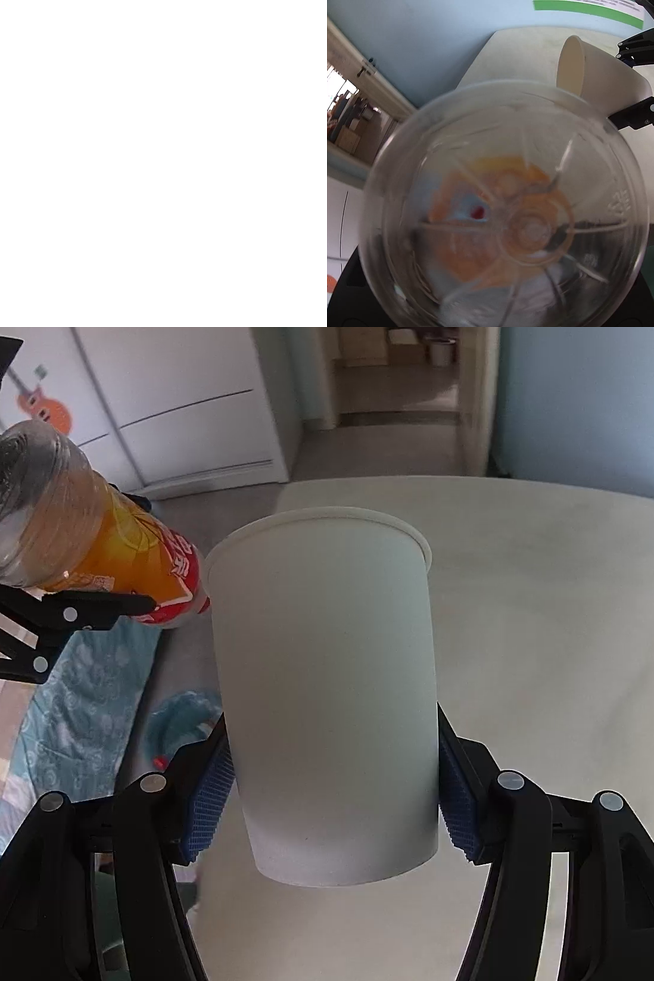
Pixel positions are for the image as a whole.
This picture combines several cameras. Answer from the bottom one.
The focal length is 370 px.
### Do you know how wide the white paper cup at (327, 680) is, in centimetres? Digits only.
5.6

### How far does the camera sit from the teal floral cover at (87, 702), in centimetres? Digits only.
77.6

